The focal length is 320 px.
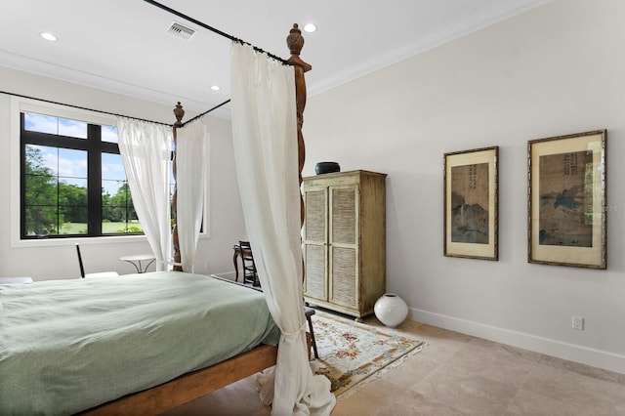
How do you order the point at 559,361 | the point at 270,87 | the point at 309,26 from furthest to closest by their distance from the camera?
the point at 309,26 → the point at 559,361 → the point at 270,87

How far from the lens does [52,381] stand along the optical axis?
4.31 feet

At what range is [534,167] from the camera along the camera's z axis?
2.89 meters

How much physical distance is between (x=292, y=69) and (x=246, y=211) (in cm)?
97

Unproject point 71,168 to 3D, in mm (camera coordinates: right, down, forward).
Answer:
(-3254, -535, 4328)

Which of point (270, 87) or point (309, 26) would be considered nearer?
point (270, 87)

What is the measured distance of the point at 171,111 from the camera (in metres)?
5.13

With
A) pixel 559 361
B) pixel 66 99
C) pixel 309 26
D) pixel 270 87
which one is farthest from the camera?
pixel 66 99

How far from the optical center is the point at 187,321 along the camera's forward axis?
5.75 ft

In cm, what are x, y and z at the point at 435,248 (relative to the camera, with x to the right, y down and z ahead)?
(137, 45, 357)

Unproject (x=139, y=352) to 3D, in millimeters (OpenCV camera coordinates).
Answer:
(-832, 691, 1536)

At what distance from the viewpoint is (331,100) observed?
4688 mm

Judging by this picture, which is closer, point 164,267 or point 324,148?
point 164,267

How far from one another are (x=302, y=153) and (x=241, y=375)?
1.42 metres

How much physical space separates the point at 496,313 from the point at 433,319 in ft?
2.18

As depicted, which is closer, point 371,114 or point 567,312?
point 567,312

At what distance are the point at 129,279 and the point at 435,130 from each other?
3.39m

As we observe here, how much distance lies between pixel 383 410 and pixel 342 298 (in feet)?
5.95

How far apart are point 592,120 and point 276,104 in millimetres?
2607

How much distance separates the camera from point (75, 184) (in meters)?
4.34

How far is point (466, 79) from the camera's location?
3340mm

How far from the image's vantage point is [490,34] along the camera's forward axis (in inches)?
125

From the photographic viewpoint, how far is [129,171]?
3547mm
